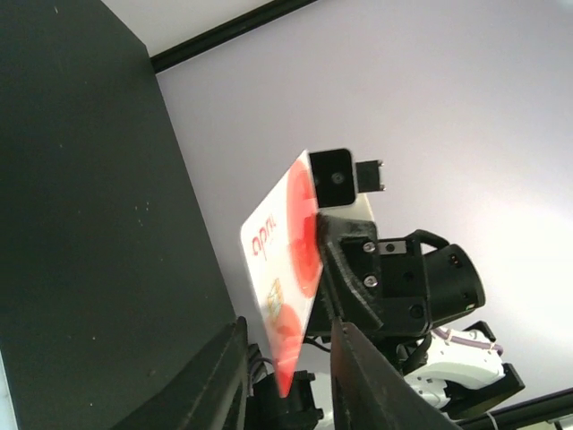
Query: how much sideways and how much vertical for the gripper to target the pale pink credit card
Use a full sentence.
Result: You point straight at the pale pink credit card after moving 0.1 inches to the left and 0.9 inches up.
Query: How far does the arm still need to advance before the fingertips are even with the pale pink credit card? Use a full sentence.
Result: The approach-axis offset between the TCP and the pale pink credit card is 0.8 inches.
